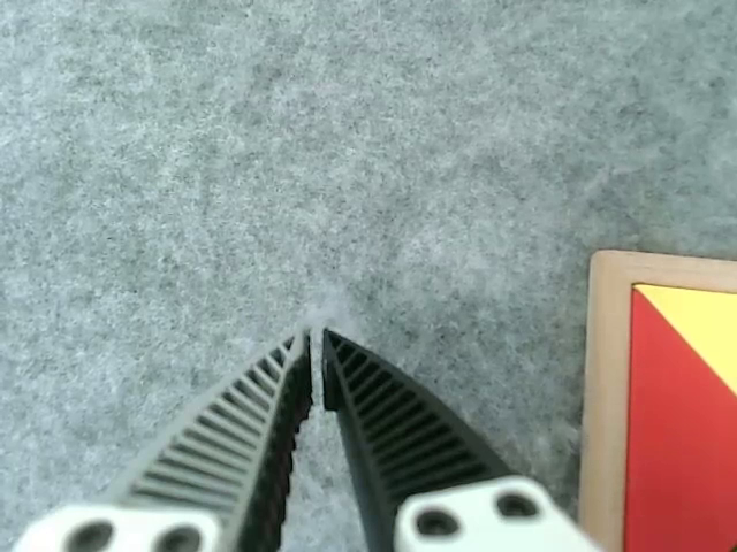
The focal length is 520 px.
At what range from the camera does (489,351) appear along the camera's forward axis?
16.6 cm

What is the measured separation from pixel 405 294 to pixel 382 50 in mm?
92

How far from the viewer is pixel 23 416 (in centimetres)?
17.4

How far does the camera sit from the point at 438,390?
6.51 inches

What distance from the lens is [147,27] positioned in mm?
201

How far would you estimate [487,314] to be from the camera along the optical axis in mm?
169

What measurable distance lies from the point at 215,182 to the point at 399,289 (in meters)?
0.076

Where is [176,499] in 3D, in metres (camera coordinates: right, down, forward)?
(-0.028, 0.033, 0.078)

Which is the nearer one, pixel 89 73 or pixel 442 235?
pixel 442 235

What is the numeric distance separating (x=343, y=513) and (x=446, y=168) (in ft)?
0.385

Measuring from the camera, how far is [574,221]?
0.566ft

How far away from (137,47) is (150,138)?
0.039m

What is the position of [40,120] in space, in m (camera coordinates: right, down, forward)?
(-0.123, -0.060, 0.196)

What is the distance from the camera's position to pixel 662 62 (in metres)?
0.182

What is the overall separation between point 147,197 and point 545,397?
0.496ft

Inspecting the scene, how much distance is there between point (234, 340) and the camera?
17.4cm

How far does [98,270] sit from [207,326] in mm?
45

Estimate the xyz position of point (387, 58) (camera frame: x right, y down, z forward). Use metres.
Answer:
(0.007, -0.081, 0.191)

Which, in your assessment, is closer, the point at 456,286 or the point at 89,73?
the point at 456,286

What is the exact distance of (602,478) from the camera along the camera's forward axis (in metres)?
0.149
